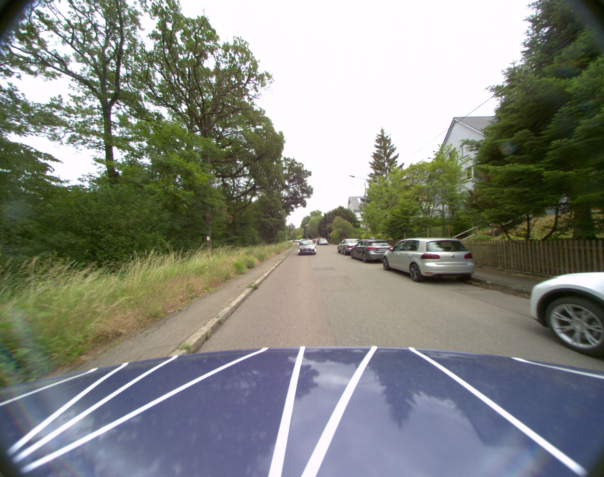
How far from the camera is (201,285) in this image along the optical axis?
6.16 meters

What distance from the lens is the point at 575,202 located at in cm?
517

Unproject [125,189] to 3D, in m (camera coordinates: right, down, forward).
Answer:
(-8.68, -2.49, 10.33)

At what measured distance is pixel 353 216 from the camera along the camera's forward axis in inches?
2178

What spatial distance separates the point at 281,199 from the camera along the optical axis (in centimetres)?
4322

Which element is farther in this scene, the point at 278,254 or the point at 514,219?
the point at 278,254

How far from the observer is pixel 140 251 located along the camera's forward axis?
982 cm

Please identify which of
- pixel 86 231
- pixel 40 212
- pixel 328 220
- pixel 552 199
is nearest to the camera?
pixel 552 199

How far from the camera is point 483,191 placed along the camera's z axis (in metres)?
7.75

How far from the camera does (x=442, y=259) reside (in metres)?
6.46

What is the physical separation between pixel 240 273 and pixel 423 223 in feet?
45.9

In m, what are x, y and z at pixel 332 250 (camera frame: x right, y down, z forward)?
(3.79, 1.22, 27.45)

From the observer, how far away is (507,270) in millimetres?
7323

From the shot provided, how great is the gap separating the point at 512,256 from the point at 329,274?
6.47 meters

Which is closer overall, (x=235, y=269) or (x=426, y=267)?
(x=426, y=267)

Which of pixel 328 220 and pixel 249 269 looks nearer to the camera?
pixel 249 269

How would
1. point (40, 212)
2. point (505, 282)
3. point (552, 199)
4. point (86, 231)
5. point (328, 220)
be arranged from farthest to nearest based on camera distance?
point (328, 220)
point (40, 212)
point (86, 231)
point (505, 282)
point (552, 199)

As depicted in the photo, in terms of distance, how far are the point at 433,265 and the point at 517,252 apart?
3051mm

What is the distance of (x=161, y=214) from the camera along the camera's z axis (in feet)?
37.3

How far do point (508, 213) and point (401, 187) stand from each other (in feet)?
40.1

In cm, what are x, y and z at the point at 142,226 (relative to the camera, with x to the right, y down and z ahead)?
(-760, -66, 1002)

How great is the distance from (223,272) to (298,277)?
3038 mm

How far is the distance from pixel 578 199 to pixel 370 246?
26.1 ft
